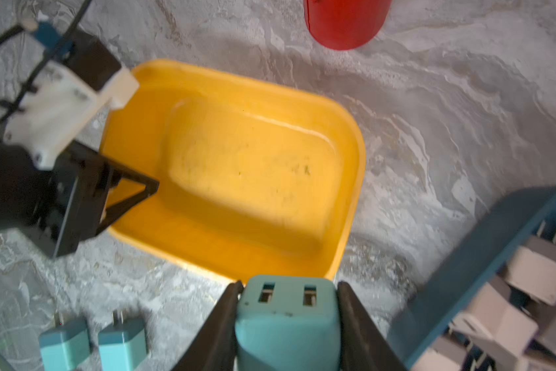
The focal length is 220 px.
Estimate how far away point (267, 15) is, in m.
0.27
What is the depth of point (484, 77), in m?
0.22
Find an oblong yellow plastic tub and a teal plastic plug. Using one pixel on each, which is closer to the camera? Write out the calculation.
Oblong yellow plastic tub: at (359, 168), depth ~ 17.8 cm
Teal plastic plug: at (286, 314), depth ~ 7.3 cm
Depths: 7.3 < 17.8
Closer: teal plastic plug
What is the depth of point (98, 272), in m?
0.28
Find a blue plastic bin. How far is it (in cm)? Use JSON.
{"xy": [482, 266], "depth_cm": 17.1}
